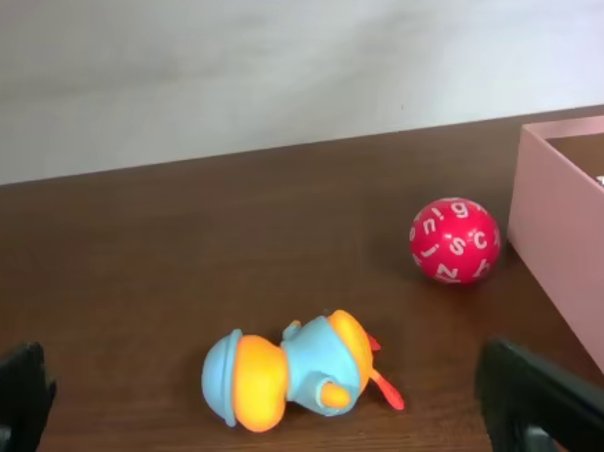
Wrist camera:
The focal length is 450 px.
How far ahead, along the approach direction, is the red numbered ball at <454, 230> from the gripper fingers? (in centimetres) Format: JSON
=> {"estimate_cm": 20.8}
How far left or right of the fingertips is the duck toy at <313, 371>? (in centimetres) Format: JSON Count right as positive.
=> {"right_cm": 2.6}
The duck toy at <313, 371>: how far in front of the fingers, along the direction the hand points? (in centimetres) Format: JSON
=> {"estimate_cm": 11.1}
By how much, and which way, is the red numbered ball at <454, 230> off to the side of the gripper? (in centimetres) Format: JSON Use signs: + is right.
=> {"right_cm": 13.3}
